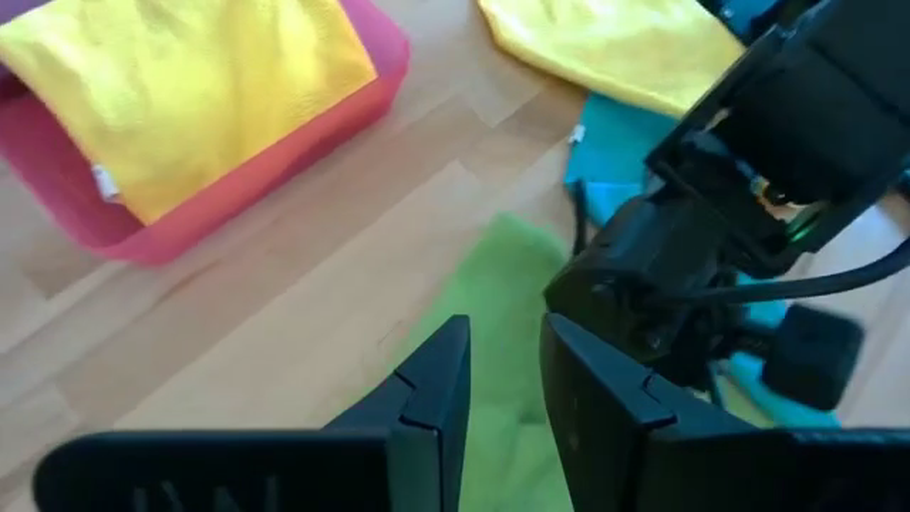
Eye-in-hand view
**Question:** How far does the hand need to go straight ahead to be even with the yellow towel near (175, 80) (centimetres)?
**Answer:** 23.3 centimetres

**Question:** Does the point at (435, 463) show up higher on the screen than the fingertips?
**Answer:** No

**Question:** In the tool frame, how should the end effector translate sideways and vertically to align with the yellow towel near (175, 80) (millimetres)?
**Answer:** Left: 203 millimetres; up: 65 millimetres

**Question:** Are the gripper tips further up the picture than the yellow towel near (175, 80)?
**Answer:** No

